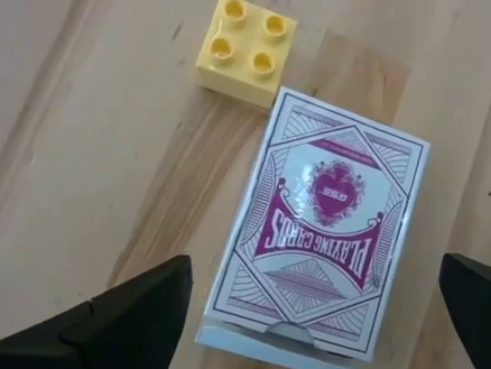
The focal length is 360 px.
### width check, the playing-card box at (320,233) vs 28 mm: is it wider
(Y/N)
Y.

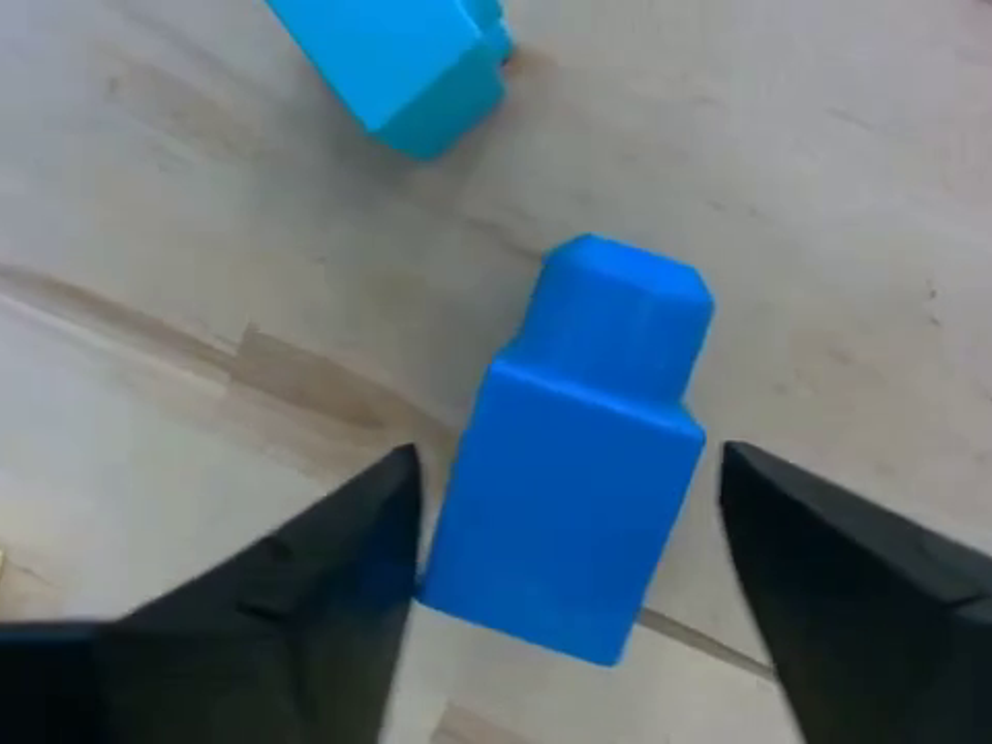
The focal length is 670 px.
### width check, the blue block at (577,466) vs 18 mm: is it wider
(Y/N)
Y.

